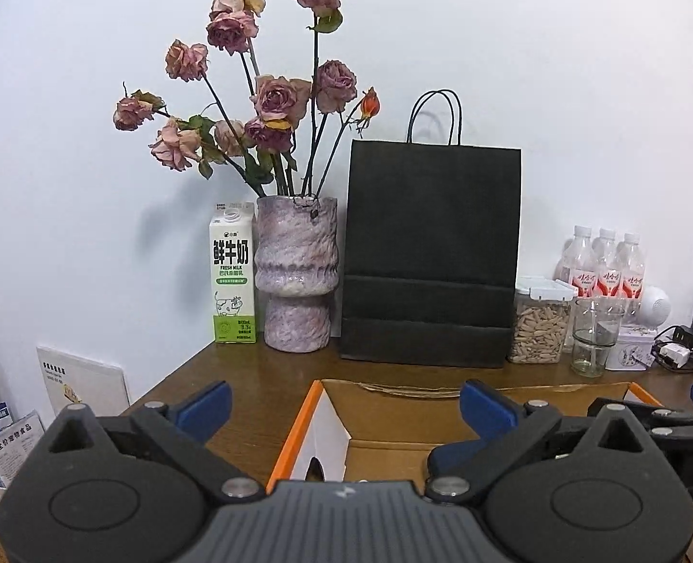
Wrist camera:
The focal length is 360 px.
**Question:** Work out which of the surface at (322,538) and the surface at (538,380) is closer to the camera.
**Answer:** The surface at (322,538) sits closer.

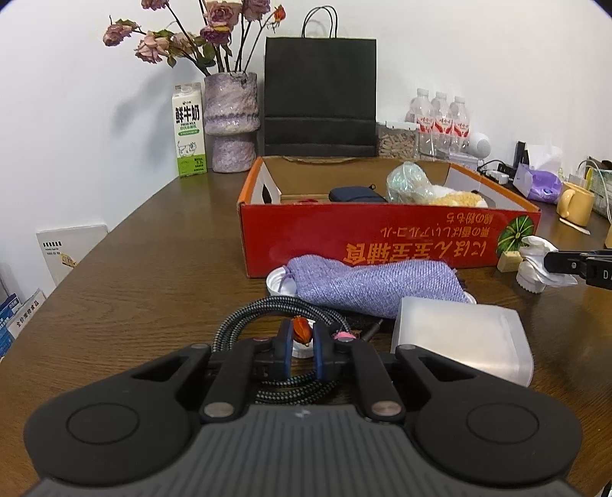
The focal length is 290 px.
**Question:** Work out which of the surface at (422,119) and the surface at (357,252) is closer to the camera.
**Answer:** The surface at (357,252) sits closer.

